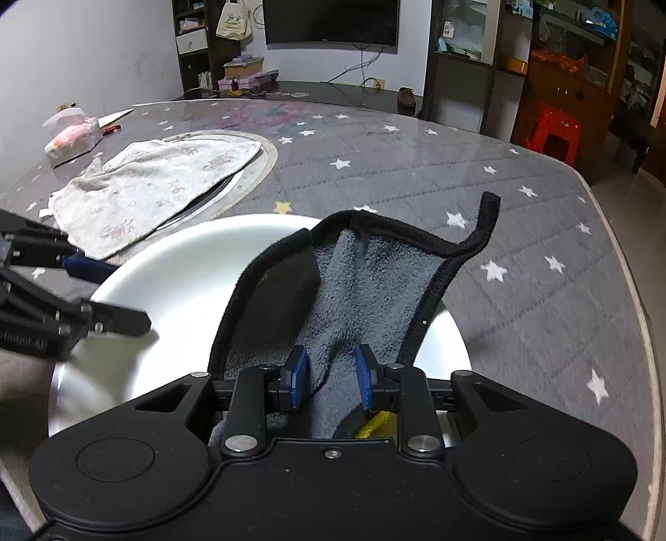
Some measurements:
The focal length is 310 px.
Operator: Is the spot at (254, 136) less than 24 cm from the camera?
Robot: No.
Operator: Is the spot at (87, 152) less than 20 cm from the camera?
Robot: No.
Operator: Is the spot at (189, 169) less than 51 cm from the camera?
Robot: Yes.
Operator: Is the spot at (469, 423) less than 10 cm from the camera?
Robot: Yes.
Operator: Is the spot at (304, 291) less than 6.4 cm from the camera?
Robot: No.
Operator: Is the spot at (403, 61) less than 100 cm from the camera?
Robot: No.
